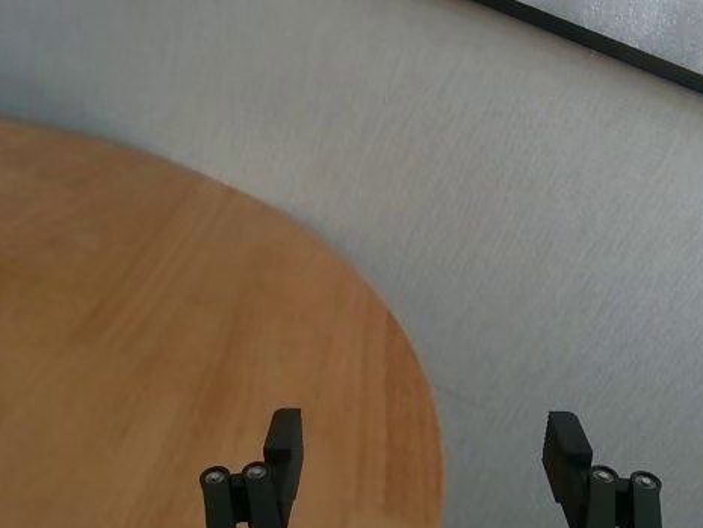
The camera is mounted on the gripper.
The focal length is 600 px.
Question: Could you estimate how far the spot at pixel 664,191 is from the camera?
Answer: 48.0 centimetres.

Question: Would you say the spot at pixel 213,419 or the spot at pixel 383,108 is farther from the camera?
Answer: The spot at pixel 383,108.

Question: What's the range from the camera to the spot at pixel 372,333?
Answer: 45.6 centimetres.

